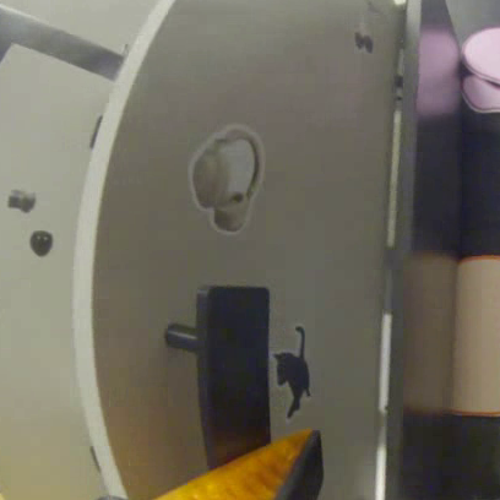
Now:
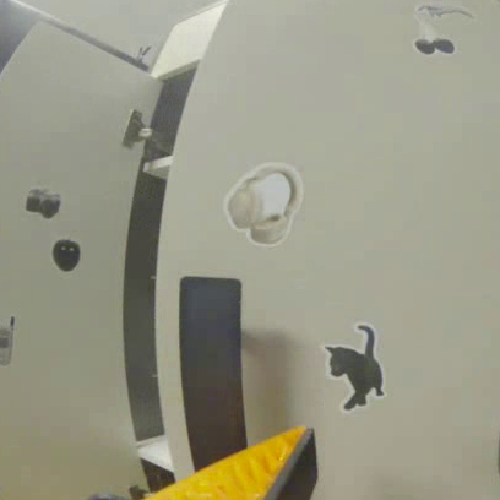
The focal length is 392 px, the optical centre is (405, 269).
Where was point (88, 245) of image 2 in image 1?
[59, 235]
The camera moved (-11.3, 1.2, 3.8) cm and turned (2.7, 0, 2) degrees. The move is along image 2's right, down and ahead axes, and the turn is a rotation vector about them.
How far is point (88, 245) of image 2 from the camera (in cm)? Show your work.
Same point in image 1: (59, 235)
Lens distortion: too large to triangulate
Estimated depth ≈ 36.1 cm
